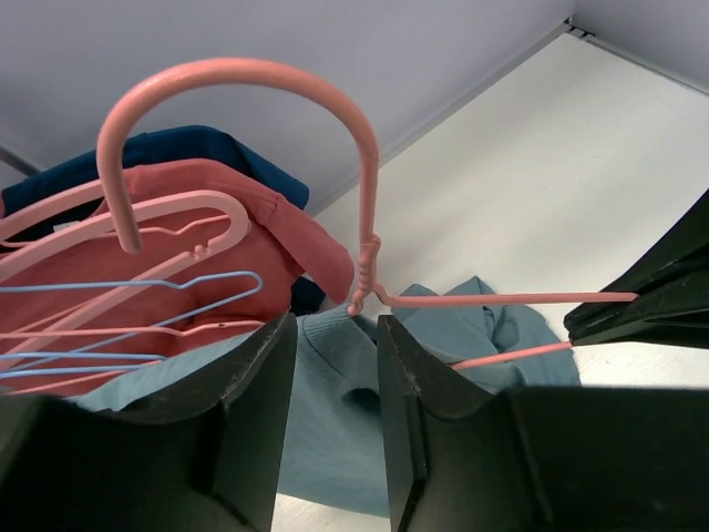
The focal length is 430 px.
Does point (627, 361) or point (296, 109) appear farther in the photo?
point (296, 109)

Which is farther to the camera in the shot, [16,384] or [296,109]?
[296,109]

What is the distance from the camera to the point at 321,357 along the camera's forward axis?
17.5cm

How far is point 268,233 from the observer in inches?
19.77

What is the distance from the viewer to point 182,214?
0.411 meters

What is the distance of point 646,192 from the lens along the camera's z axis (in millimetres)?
606

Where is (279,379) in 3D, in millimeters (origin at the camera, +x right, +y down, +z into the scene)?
(-20, 30, 122)

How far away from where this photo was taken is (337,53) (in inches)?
24.74

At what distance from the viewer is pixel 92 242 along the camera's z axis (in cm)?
39.5

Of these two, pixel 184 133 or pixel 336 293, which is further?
pixel 336 293

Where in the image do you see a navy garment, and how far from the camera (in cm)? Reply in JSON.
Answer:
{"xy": [188, 146], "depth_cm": 41.9}

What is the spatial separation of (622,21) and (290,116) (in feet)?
1.954

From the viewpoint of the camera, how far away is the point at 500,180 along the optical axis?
2.282 ft

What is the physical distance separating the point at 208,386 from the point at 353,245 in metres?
0.653

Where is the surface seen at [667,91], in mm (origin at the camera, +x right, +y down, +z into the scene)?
(495, -283, 668)

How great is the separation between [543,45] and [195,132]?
0.697 m

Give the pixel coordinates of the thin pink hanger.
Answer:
[497, 297]

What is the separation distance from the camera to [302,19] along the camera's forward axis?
56.9 cm
